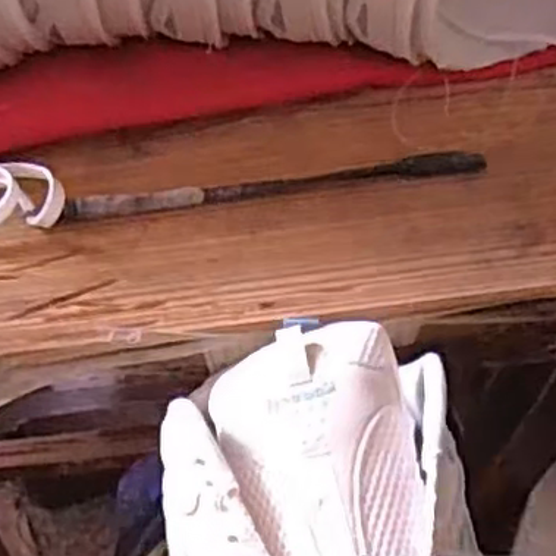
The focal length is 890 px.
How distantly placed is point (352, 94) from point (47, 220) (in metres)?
0.182

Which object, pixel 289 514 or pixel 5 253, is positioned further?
pixel 5 253

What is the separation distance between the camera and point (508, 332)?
1.510 ft

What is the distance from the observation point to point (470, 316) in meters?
0.434

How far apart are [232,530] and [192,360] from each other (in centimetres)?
10.1

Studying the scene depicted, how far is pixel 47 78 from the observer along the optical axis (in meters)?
0.472

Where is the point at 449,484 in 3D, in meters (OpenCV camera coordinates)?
(0.071, 0.086, 0.374)

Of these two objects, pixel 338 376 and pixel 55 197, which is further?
pixel 55 197

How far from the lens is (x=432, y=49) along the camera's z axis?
469 mm

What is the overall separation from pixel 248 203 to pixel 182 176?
0.124 feet

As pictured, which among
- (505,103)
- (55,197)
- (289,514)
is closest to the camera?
(289,514)

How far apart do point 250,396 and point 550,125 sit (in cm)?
23.9

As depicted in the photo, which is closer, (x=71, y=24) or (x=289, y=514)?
(x=289, y=514)

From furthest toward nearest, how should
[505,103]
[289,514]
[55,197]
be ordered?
[505,103] > [55,197] > [289,514]

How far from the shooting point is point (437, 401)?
1.197ft

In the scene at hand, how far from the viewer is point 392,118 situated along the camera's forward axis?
47.9cm

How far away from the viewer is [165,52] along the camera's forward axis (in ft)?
1.638

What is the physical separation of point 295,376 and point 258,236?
3.48 inches

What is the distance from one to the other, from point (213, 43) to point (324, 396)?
21.6 centimetres

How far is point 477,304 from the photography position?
1.405ft

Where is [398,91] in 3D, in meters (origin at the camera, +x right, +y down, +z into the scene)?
(0.066, -0.101, 0.482)

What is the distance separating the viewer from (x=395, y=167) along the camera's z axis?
0.460 metres

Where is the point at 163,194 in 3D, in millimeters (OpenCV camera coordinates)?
(-57, -42, 440)
